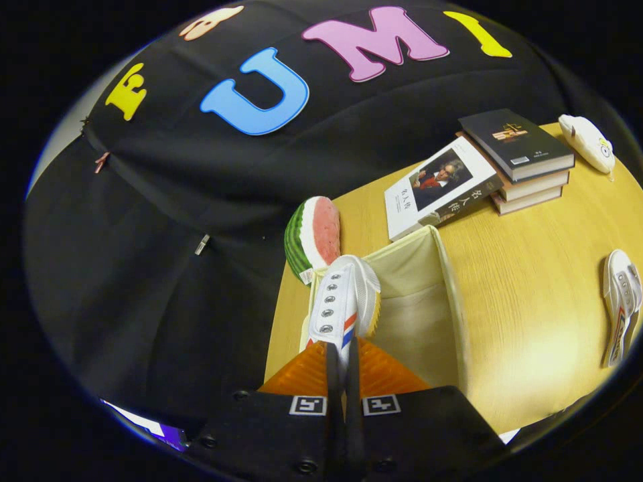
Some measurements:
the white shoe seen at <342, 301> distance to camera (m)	0.15
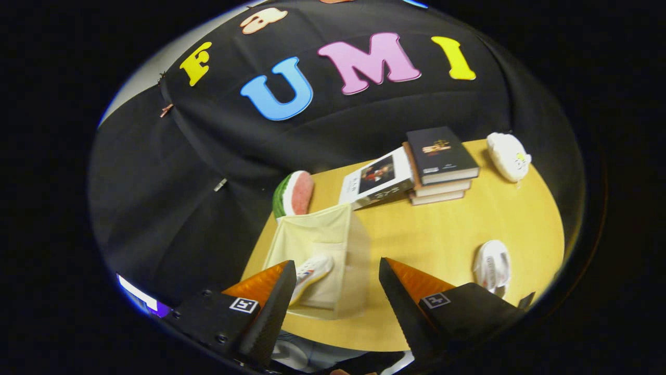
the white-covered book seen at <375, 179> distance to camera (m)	0.51
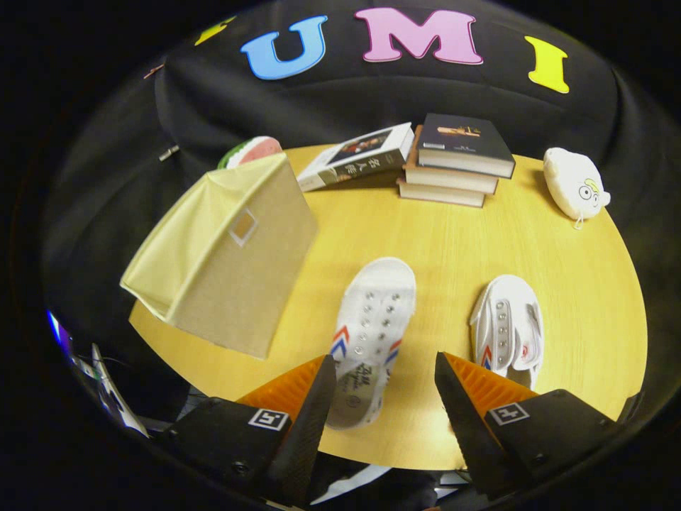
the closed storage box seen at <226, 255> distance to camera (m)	0.23
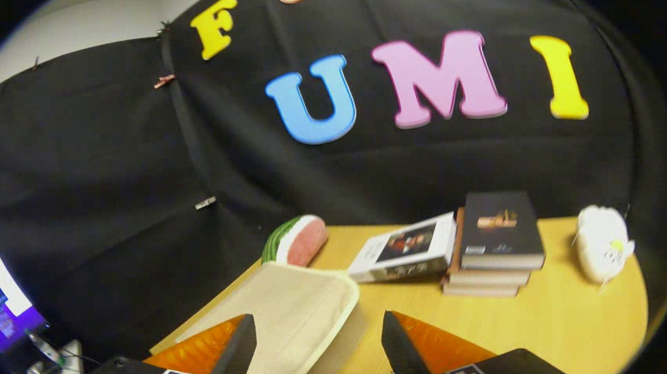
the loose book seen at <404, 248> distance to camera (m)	0.55
